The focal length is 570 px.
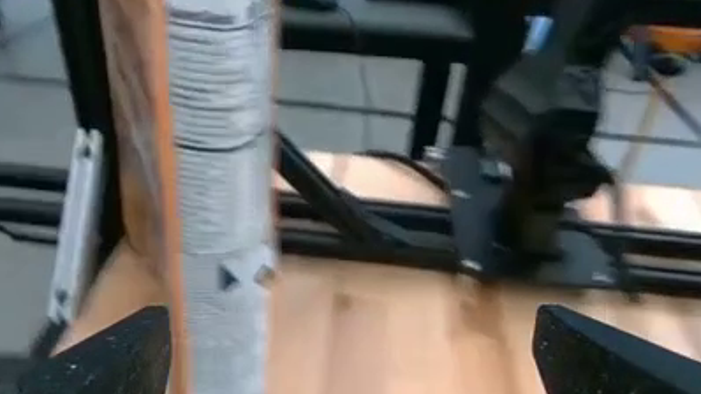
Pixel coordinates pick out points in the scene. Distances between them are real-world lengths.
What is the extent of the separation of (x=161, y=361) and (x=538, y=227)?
1.431ft

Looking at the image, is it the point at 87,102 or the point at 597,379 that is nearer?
the point at 597,379

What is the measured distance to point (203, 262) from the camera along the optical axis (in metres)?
0.26

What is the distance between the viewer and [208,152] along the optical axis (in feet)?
0.73

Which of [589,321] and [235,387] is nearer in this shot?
[589,321]

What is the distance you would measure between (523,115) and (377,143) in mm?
1994

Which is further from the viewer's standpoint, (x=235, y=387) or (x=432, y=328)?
(x=432, y=328)

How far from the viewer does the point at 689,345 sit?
1.539 feet

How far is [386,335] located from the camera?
17.61 inches

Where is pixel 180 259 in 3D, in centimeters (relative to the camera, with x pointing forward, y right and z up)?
(26.6, -8.1, -3.0)

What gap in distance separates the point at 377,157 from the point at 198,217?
1.446 feet

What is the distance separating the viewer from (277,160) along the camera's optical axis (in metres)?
0.46

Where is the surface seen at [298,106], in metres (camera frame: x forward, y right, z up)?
(2.603, -0.240, 0.406)

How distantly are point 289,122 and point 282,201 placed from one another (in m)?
2.02

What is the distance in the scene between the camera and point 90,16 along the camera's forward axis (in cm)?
39.6

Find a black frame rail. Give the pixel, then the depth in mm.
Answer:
(541, 252), 504 mm

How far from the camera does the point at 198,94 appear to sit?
21.0 centimetres

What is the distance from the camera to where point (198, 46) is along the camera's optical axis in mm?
199
